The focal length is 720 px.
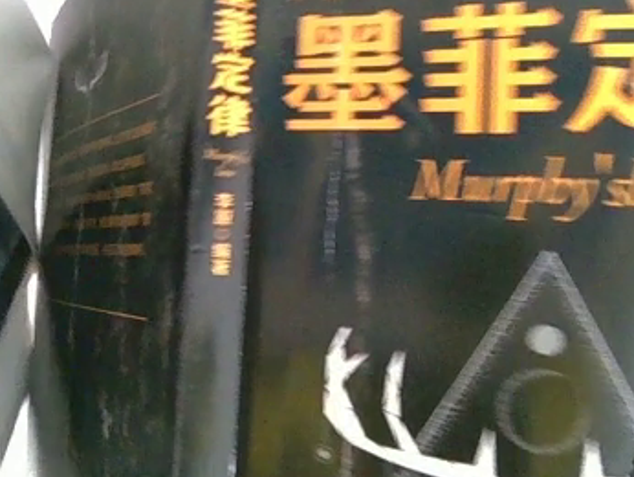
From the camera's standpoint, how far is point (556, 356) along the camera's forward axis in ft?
0.469

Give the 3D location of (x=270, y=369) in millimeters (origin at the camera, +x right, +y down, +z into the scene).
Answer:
(-10, 27, 150)

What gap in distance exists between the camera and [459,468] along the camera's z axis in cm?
14.5

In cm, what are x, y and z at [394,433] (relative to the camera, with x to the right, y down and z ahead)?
(1.5, 3.9, 14.7)

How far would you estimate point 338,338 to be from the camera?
148mm

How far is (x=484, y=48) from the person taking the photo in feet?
0.479

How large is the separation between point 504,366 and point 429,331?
0.052ft

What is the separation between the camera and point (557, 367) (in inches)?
5.63

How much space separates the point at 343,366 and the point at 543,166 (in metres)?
0.056

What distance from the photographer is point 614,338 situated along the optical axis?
14.2 centimetres

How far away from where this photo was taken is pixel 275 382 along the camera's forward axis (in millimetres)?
149

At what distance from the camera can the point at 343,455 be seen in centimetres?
14.8

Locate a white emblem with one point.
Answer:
(532,413)

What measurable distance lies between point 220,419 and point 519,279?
67 mm
